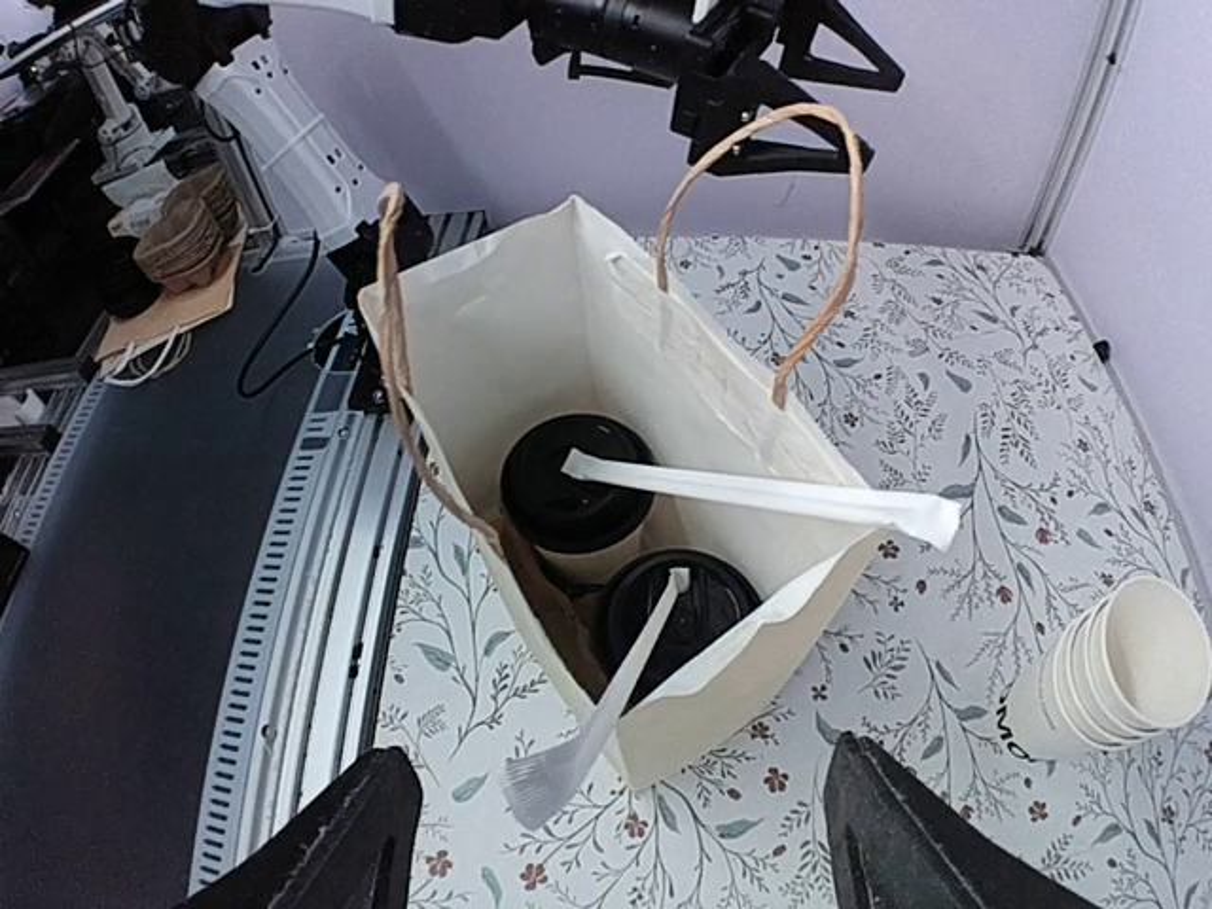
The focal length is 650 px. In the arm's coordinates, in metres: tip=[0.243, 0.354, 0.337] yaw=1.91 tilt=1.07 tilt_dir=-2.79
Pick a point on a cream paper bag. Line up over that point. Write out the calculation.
Cream paper bag: at (569, 313)
Spot straight below the gripper: (636, 837)
Error right in the picture ≈ -0.024 m
Error up in the picture ≈ 0.246 m
Picture right, in the arm's axes = (cos(yaw), sin(yaw)) = (cos(1.91), sin(1.91)) = (-0.333, 0.943)
Picture up, in the arm's axes = (-sin(yaw), cos(yaw)) = (-0.943, -0.333)
Move = error right × picture right + error up × picture up = -0.024 × (-0.333, 0.943) + 0.246 × (-0.943, -0.333) = (-0.224, -0.105) m
New position = tip + move = (0.243, 0.354) + (-0.224, -0.105) = (0.019, 0.249) m
Length of the move = √((-0.224)² + (-0.105)²) = 0.247 m
Lined up to begin with (within 0.02 m)? 0.247 ≥ 0.02, so no
